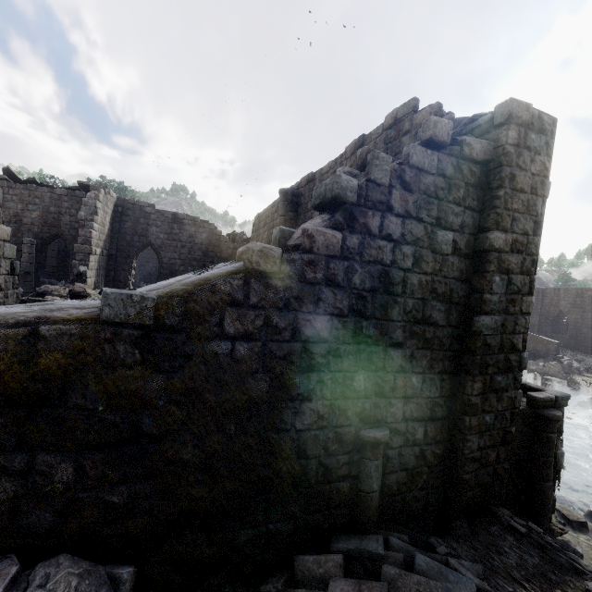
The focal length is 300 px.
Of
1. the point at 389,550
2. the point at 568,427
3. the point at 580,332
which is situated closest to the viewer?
the point at 389,550

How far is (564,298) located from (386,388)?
4439 centimetres

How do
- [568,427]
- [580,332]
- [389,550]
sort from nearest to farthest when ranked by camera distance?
[389,550], [568,427], [580,332]

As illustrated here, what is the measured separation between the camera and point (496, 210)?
5.02m

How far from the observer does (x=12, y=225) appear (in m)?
17.9

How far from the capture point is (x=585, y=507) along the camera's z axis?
10031 millimetres

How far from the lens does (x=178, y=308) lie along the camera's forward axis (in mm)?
3486

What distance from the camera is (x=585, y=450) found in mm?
17016

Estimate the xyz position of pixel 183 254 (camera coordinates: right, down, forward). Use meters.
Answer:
(-8.26, -3.02, 21.75)

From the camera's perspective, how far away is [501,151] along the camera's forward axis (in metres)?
5.02

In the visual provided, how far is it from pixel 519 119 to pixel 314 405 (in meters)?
5.78

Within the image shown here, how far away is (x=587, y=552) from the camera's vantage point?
7195 millimetres

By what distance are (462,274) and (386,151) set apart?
470 centimetres

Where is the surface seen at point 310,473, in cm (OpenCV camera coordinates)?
(21, 257, 430)

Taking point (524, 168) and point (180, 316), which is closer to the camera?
point (180, 316)

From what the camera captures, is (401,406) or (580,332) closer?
(401,406)

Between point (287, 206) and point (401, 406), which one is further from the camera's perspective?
point (287, 206)

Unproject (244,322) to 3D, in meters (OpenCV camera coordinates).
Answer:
(-0.66, 0.34, 3.80)

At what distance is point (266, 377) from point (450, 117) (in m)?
6.68

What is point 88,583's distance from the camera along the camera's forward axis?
111 inches

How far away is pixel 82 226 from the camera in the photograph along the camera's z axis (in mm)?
15180

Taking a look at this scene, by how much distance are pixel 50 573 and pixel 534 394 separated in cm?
833

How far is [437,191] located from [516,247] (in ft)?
5.98
